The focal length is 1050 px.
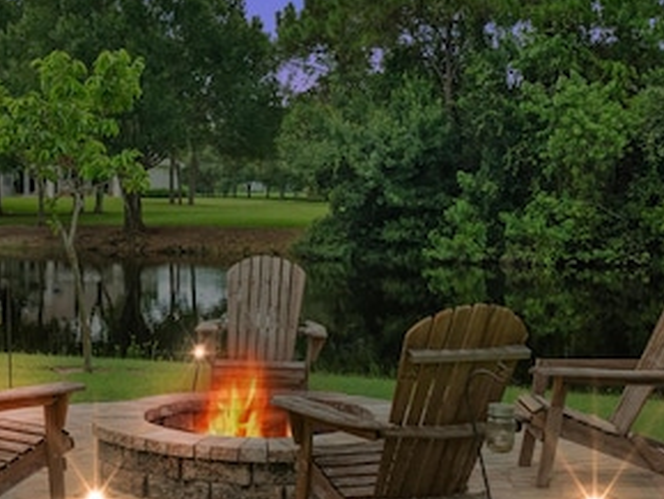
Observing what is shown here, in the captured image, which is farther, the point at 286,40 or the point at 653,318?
the point at 286,40

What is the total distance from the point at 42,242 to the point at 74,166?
93.8 ft

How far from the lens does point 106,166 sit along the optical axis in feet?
36.7

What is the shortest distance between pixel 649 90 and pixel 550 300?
9986 mm

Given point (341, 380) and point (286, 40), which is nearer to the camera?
point (341, 380)

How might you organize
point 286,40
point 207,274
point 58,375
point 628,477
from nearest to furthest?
point 628,477, point 58,375, point 207,274, point 286,40

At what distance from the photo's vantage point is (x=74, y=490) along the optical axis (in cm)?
588

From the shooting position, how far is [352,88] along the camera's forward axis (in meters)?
37.6

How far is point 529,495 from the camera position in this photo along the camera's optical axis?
245 inches

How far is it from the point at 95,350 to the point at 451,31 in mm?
23267

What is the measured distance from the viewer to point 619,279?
28.6 m

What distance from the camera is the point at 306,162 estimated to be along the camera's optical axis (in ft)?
114

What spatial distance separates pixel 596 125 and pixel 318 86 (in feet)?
41.2

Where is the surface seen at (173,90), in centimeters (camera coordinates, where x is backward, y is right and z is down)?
(-3875, -595, -595)

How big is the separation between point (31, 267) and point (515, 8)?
17.3 m

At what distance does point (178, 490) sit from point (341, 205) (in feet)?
94.4

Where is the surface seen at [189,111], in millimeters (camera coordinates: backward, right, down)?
(-39405, -5426, -5249)

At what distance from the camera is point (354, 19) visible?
36.1 metres

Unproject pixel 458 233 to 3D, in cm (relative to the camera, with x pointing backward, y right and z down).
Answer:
(-3261, 384, -50)

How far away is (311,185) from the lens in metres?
35.0

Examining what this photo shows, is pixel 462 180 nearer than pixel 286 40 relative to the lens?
Yes

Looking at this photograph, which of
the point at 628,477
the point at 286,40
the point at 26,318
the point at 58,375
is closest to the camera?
the point at 628,477

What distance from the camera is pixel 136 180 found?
13090 mm
